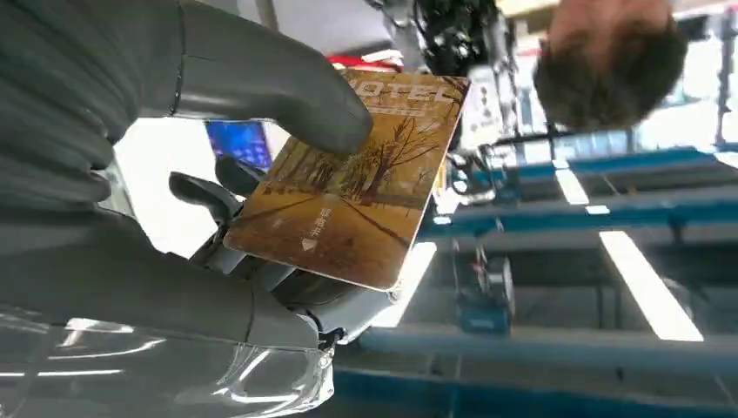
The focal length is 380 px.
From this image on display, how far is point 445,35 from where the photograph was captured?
1.723 metres

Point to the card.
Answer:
(347, 179)

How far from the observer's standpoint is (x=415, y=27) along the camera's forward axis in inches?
66.29
